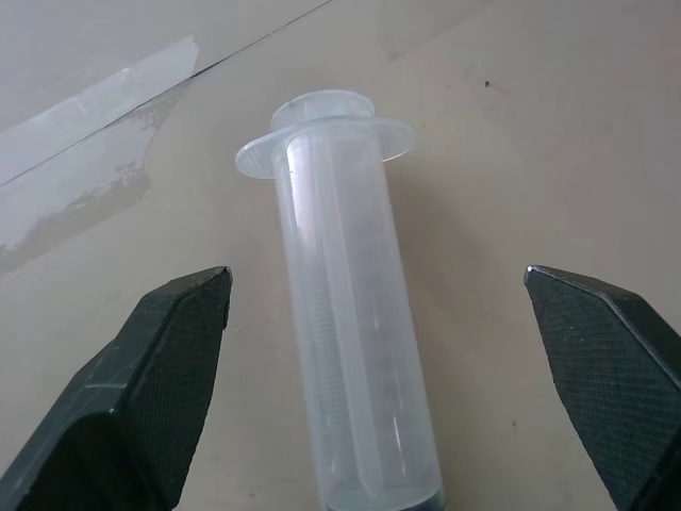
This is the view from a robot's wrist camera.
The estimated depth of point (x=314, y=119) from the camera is 11.9 cm.
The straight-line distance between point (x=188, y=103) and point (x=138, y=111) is 2.0 cm.
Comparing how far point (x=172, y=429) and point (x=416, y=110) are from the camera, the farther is point (x=416, y=110).
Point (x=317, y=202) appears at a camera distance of 11.4 cm.
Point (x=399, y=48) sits 16.1 cm from the camera.
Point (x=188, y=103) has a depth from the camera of 16.3 cm.
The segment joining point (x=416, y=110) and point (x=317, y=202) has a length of 6.4 cm.
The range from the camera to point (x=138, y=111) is 16.5 cm.
